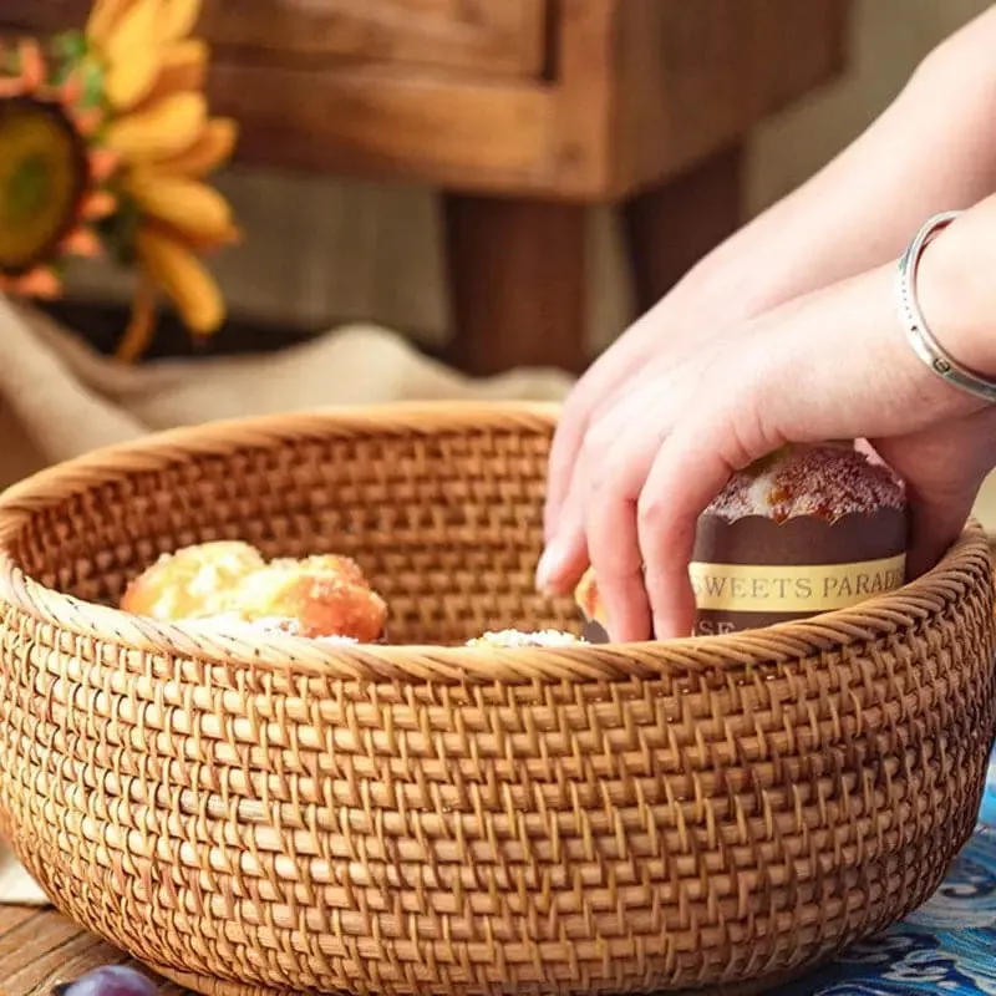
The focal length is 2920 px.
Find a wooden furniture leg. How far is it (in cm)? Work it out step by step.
Position in the image: (516, 283)
Opposite edges: (507, 201), (526, 365)
Apparent span = √((526 − 507)² + (365 − 201)²) = 165 px
Physical span ≈ 9.0 cm
Distance from the camera = focal length × physical span ÷ apparent span = 2920 × 9.0 ÷ 165 = 159.3 cm
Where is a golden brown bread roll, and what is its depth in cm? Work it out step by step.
Position in the image: (260, 591)
Opposite edges: (133, 582), (385, 606)
Apparent span = √((385 − 133)² + (606 − 582)²) = 253 px
Physical span ≈ 8.5 cm
Distance from the camera = focal length × physical span ÷ apparent span = 2920 × 8.5 ÷ 253 = 98.1 cm
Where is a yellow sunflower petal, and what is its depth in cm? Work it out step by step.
Position in the image: (181, 203)
Opposite edges: (127, 179), (232, 227)
Apparent span = √((232 − 127)² + (227 − 179)²) = 115 px
Physical span ≈ 5.5 cm
Distance from the camera = focal length × physical span ÷ apparent span = 2920 × 5.5 ÷ 115 = 139.7 cm
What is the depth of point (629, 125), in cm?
148.3
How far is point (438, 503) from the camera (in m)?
1.138
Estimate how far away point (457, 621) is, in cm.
114.8
